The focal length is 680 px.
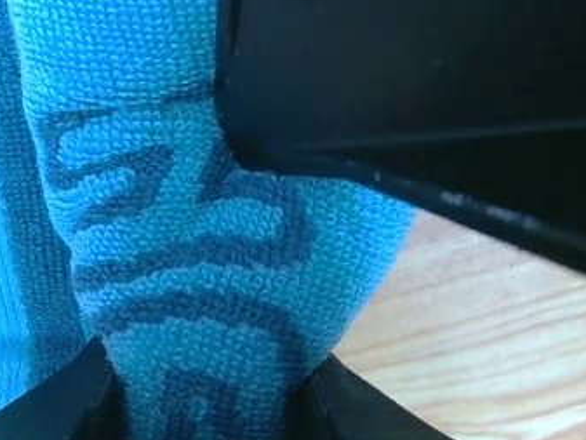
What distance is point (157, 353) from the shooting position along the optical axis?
0.095m

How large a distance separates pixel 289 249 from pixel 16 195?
5.4 centimetres

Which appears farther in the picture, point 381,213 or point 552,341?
point 552,341

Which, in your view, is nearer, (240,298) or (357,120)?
(357,120)

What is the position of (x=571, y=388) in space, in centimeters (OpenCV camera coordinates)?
(6.3, 3.8, 16.0)

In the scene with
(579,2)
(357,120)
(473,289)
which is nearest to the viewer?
(579,2)

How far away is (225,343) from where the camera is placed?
0.314 ft

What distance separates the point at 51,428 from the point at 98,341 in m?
0.038

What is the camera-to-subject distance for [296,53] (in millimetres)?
81

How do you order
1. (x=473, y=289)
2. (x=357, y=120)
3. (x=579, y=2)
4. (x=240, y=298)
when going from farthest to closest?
(x=473, y=289), (x=240, y=298), (x=357, y=120), (x=579, y=2)

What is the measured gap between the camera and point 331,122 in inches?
3.13

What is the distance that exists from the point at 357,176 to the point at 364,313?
79 mm

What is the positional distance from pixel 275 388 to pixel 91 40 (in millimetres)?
57

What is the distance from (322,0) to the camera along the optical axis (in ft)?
0.238

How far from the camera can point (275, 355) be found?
0.324 ft

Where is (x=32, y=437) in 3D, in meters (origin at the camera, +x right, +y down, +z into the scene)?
(-0.032, 0.027, 0.079)

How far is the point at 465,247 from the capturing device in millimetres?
152

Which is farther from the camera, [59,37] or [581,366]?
[581,366]

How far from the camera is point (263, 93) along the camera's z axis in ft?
0.293

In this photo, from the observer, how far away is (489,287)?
0.506 feet

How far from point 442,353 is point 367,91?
0.099 m

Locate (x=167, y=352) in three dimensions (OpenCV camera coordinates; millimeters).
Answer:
(-18, 19, 95)

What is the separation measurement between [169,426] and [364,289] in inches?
1.40
